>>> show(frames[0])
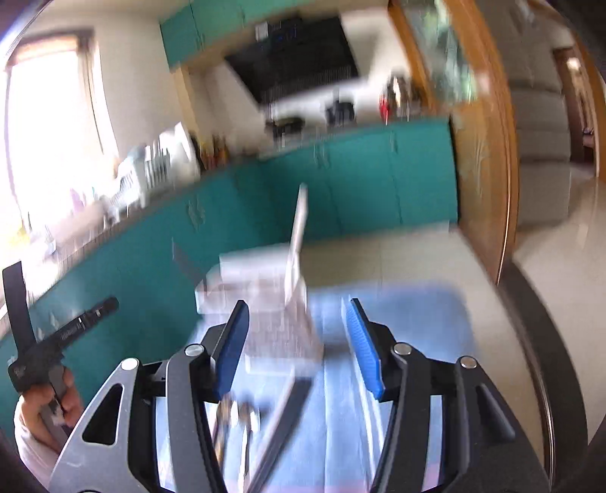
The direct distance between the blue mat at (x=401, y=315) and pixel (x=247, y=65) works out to 73.4 inches.
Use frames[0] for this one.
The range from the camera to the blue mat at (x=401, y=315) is 13.9 inches.
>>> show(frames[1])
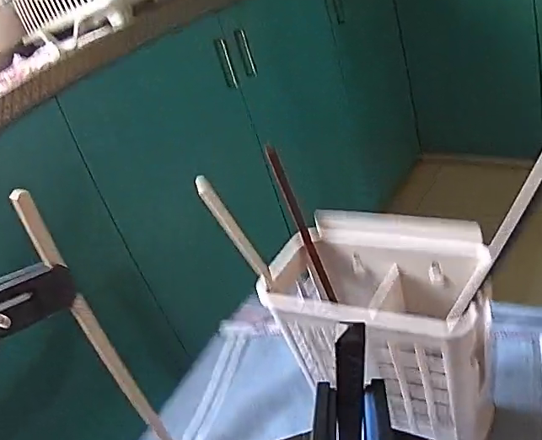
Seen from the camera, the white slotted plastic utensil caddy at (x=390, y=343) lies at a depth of 11.8 inches.
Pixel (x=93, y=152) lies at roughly 29.5 inches from the camera.
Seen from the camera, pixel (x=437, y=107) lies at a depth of 62.1 inches.
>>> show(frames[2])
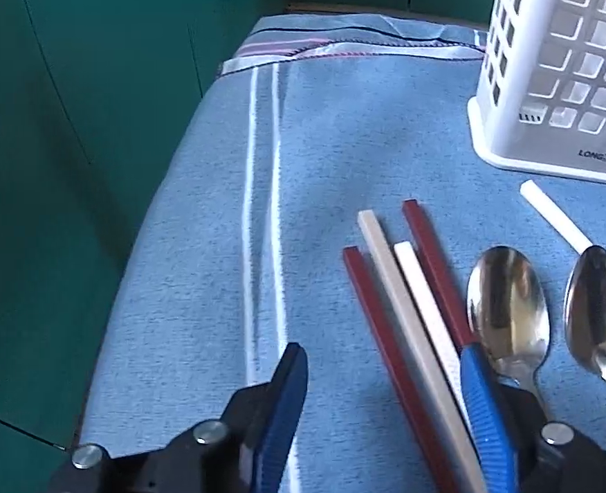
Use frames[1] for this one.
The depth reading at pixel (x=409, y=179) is 64.3 inches.
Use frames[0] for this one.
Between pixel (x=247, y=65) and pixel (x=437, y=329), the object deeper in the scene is pixel (x=247, y=65).
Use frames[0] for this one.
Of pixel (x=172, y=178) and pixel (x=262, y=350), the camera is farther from pixel (x=172, y=178).
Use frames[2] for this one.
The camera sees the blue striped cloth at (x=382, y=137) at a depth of 8.8 inches.
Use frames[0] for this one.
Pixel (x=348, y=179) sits 56.2 inches from the camera.
